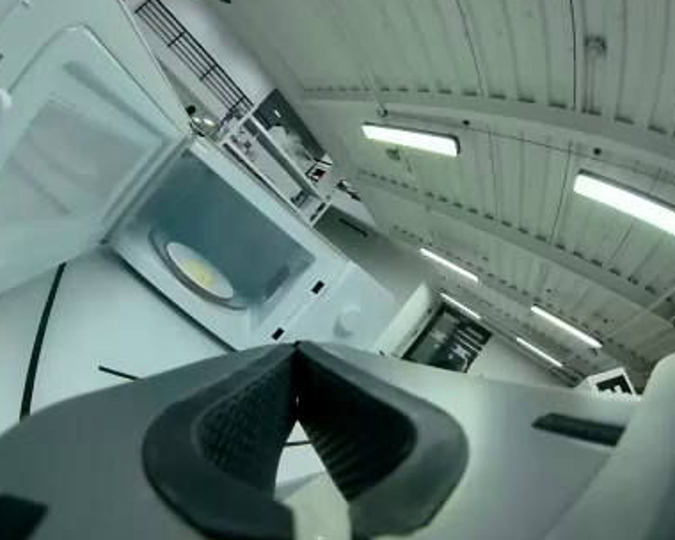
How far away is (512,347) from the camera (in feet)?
14.908

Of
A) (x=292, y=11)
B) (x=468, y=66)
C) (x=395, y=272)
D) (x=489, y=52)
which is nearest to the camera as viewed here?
(x=489, y=52)

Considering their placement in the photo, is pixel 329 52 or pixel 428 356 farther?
pixel 428 356

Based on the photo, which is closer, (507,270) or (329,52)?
(329,52)

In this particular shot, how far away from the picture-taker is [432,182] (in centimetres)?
336.9

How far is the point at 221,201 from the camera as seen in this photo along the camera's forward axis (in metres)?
0.581

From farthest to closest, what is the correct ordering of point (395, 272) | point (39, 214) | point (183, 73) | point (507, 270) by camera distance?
point (395, 272) > point (507, 270) > point (183, 73) > point (39, 214)

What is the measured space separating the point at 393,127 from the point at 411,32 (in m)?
0.926

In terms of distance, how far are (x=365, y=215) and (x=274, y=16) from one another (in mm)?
3119

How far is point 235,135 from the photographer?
8.968ft

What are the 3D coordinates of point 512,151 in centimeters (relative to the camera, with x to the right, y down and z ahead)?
(158.5, -96.1, 209.0)

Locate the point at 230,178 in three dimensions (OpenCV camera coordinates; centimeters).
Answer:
(-15.8, -13.4, 36.1)

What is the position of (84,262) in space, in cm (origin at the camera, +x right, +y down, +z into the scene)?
(-34.1, 0.5, 27.4)

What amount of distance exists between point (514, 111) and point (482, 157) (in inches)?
30.58

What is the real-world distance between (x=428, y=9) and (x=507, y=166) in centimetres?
155.4

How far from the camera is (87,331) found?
0.213m

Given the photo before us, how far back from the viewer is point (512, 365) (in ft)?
14.577

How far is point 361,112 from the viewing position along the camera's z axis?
9.327ft

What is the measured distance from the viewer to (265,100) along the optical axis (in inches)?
134.51

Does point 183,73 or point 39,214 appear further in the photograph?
point 183,73

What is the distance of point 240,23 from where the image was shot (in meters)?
2.403

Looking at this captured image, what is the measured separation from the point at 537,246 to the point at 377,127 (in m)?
2.296

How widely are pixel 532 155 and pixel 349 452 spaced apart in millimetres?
2696
